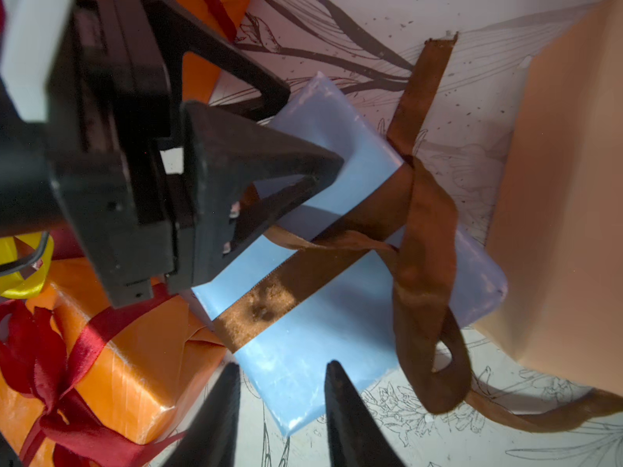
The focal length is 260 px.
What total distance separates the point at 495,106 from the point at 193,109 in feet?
0.675

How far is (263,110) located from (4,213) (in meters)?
0.120

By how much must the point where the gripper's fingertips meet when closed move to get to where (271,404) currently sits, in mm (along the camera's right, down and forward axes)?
(-11, 35, 43)

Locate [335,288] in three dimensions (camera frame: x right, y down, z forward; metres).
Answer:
(0.011, 0.025, 0.133)

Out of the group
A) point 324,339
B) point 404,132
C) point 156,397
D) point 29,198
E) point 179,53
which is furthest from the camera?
point 404,132

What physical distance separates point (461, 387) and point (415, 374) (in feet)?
0.058

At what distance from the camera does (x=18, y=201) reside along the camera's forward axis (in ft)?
0.195

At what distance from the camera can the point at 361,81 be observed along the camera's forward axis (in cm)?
20.4

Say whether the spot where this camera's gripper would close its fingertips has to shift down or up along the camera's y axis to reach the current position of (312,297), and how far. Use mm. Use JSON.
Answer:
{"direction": "up", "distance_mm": 19}

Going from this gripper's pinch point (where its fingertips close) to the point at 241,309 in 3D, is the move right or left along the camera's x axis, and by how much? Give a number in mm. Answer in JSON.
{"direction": "left", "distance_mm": 28}

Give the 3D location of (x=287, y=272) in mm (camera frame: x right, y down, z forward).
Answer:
(-13, 18, 136)

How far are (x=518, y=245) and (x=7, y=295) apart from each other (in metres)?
0.318

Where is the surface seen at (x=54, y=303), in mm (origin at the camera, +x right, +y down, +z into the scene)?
(-177, 45, 161)

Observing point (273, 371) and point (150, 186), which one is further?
point (273, 371)

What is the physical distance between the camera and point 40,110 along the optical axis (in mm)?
53

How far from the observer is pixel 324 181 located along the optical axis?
122mm

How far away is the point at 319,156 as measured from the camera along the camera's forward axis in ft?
0.339

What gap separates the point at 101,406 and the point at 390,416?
0.205 meters

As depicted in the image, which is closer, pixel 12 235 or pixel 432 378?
pixel 12 235

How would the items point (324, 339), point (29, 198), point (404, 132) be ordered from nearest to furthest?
point (29, 198)
point (324, 339)
point (404, 132)

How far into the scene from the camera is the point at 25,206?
61 mm

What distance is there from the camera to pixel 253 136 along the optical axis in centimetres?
7.6

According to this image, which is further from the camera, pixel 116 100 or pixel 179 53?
pixel 179 53

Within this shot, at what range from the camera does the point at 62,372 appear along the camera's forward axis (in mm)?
159

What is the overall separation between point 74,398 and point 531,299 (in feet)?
0.908

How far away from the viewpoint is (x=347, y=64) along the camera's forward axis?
0.205 metres

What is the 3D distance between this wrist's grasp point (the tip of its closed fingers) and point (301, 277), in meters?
0.049
